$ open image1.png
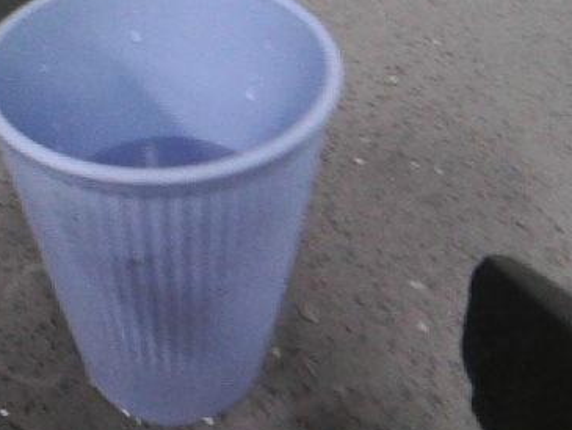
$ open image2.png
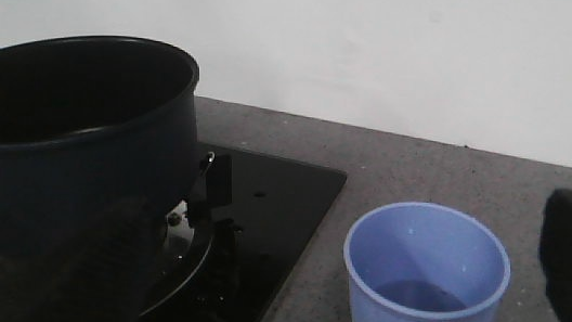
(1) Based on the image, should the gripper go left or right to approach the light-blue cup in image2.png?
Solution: Right
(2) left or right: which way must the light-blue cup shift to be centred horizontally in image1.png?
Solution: Right
